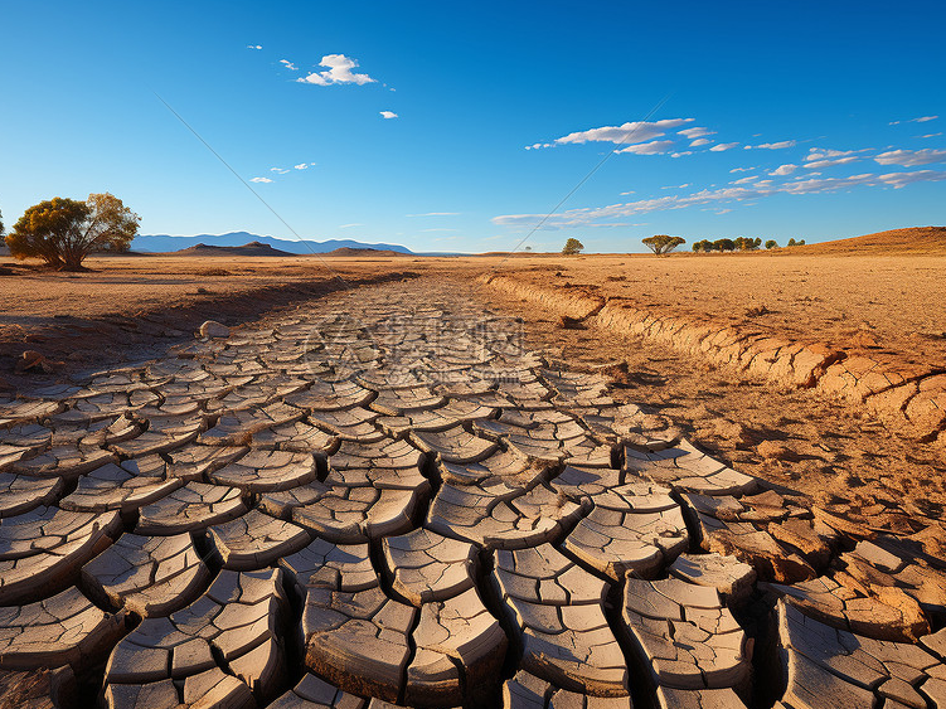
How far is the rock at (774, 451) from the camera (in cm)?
280.9
